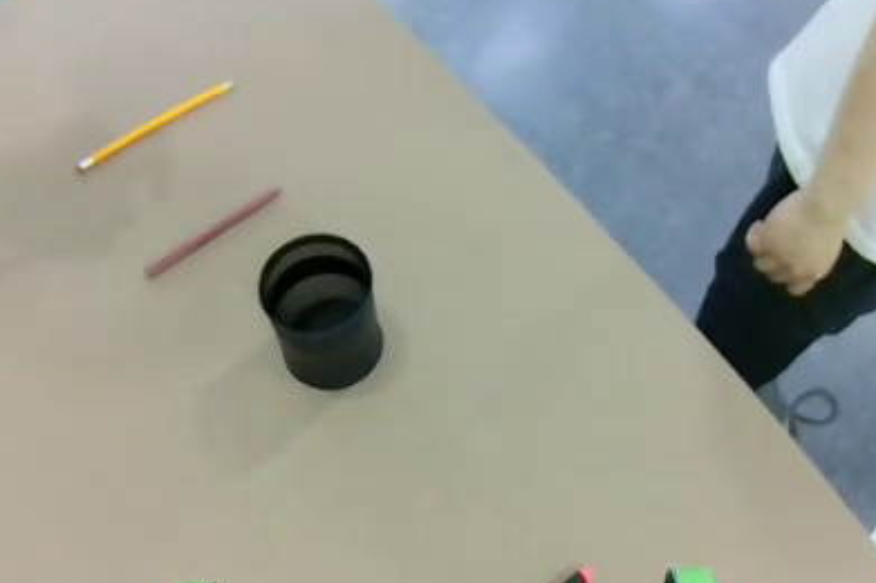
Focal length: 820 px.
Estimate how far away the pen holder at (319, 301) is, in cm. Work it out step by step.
True span ≈ 11.9 cm
Edges: (306, 235), (333, 388)
Span in pixels = √((333 − 306)² + (388 − 235)²) = 155 px
Depth = focal length × true span ÷ span in pixels = 820 × 11.9 ÷ 155 = 63.0 cm
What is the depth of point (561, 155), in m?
1.901
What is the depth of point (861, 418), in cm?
159.4
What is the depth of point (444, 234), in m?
0.695
